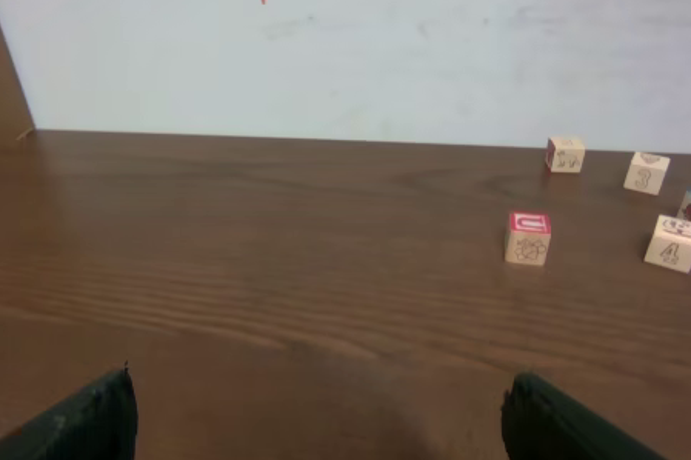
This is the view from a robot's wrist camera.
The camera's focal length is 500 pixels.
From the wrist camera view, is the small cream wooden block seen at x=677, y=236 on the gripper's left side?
no
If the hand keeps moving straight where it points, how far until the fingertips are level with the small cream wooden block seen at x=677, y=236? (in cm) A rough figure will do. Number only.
26
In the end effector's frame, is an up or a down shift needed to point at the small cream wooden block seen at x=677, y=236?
down
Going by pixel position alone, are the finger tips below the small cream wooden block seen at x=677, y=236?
yes
